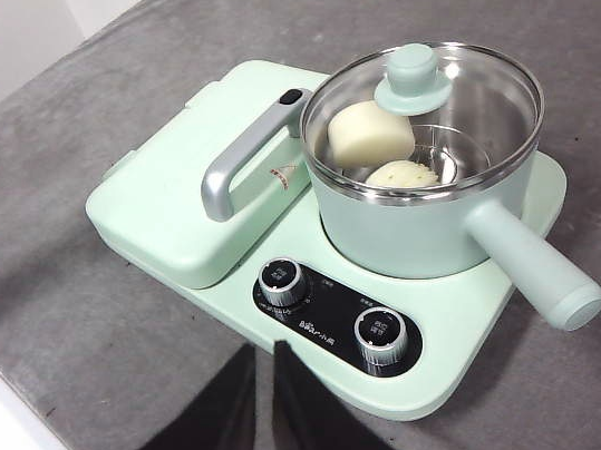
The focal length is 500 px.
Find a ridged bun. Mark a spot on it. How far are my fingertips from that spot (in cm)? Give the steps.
Where the fingertips would meet: pixel (266, 359), depth ≈ 12.3 cm
Ridged bun: pixel (403, 175), depth ≈ 33.8 cm
Forward = object depth - fingertip depth = 33.8 - 12.3 = 21.5 cm
Right of the fingertips ≈ 9.4 cm
Down from the fingertips ≈ -7.2 cm
Straight-line distance = √(forward² + right² + down²) = √(21.5² + 9.4² + (-7.2)²) = 24.5 cm
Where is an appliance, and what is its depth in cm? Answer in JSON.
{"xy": [419, 391], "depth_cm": 31.0}
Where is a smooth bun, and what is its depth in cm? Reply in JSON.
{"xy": [370, 133], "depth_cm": 36.4}
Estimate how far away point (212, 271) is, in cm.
39.1
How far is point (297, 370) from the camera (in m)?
0.105
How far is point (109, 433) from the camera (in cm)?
40.7
